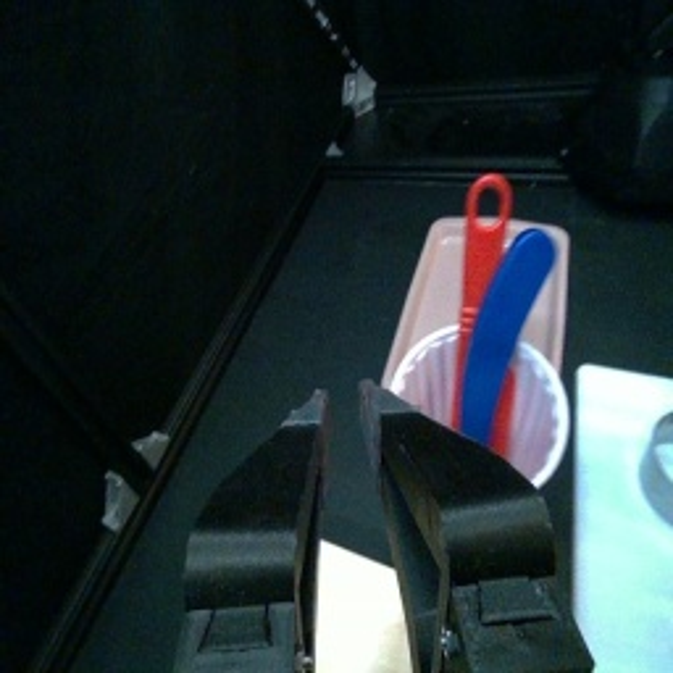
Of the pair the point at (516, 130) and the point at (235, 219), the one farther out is the point at (516, 130).
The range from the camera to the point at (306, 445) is 0.10 m.
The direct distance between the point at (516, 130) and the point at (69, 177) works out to 0.53 m.
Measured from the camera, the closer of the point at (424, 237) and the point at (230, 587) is the point at (230, 587).
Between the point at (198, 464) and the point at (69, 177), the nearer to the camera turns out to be the point at (69, 177).
